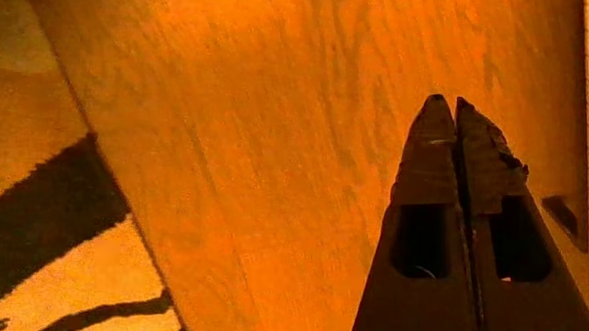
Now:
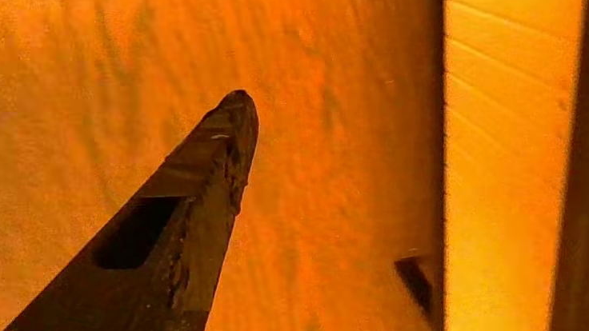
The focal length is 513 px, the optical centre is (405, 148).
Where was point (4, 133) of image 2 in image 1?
[276, 97]
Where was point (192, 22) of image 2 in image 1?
[394, 13]
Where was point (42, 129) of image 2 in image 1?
[298, 93]
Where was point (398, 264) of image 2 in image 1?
[547, 200]
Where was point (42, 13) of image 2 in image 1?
[301, 14]
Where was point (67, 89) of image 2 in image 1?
[314, 65]
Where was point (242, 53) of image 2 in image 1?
[427, 32]
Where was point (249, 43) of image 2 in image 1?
[432, 25]
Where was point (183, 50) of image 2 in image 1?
[388, 33]
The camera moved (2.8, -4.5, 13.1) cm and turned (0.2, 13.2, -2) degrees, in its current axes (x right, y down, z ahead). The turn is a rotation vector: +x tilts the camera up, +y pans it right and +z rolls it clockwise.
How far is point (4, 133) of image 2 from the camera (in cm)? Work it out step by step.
In image 1: (276, 97)
Lens distortion: too large to triangulate
Estimated depth: about 33.7 cm
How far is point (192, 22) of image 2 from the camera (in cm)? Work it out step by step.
In image 1: (394, 13)
Lens distortion: small
Corrected for the turn = (394, 13) rotated by (-0.2, -13.2, 2) degrees = (278, 8)
Disparity in x = 278 - 192 = 86 px
Pixels from centre = 278 - 405 = -127 px
Depth = (focal length * move right - pixels from centre * move ahead) / disparity = (513 * 2.8 - (-127) * 13.1) / 86 = (1436.4 - (-1663.7)) / 86 = 3100.1 / 86 = 36.0 cm
